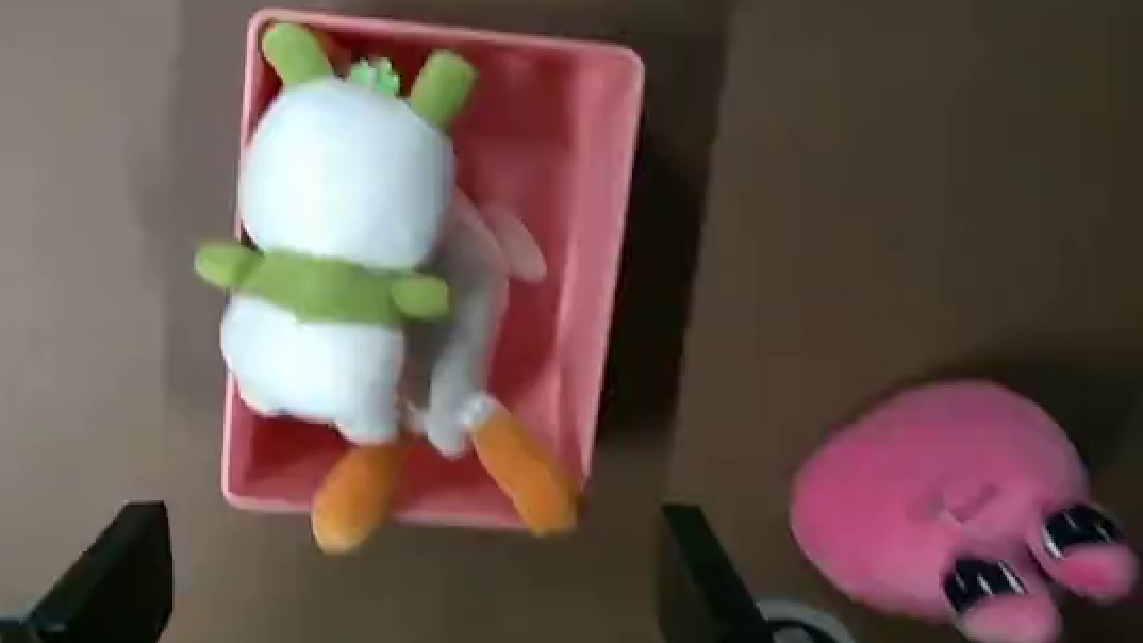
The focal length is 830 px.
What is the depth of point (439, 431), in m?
0.558
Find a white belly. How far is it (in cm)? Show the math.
Pixel: (330, 373)
Opposite edges: (224, 353), (397, 389)
Size in pixels = sqrt((397 - 224)^2 + (389 - 353)^2) = 177 px
True size: about 10.5 cm
Distance from the camera = focal length * true size / size in pixels = 830 * 10.5 / 177 = 49.2 cm
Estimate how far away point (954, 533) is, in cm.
51.6
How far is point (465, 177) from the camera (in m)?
0.611
